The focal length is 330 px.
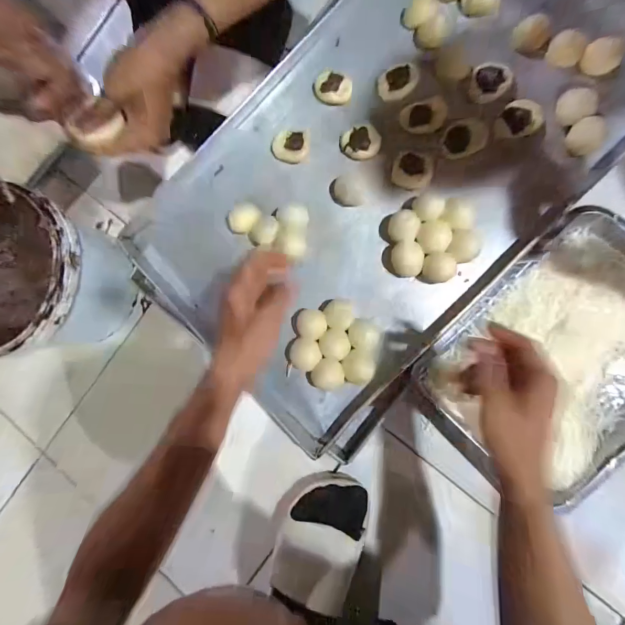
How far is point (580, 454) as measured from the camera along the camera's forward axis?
42.0 centimetres

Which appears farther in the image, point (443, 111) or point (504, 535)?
point (443, 111)

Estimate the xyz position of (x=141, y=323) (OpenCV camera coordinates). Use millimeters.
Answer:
(-353, 22, 691)

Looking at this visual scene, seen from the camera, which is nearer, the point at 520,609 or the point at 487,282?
the point at 520,609

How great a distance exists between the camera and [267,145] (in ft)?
1.648

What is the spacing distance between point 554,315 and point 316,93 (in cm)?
45.8

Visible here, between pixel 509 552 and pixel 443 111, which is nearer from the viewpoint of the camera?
pixel 509 552

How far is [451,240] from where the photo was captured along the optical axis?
44.8cm

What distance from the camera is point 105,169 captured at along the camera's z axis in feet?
1.871

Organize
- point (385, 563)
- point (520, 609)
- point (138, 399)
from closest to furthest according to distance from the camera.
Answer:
point (520, 609)
point (385, 563)
point (138, 399)

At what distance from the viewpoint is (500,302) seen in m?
0.438

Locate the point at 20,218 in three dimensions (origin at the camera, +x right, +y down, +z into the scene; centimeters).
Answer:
(-40.0, -12.8, 45.9)

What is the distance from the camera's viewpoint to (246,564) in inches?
19.26

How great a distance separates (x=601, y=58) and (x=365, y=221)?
0.363m

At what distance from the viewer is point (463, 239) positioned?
1.464ft

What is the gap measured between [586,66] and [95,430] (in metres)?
0.991

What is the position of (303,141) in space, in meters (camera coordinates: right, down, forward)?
(-0.014, -0.257, 0.502)

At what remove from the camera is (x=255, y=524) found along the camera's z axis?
501 mm

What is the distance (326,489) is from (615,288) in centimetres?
47.6

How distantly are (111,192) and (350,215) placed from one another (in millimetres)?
419

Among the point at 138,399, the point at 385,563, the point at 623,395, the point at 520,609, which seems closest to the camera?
the point at 520,609

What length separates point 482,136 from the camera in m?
0.459

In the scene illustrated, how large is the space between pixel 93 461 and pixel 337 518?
0.498m
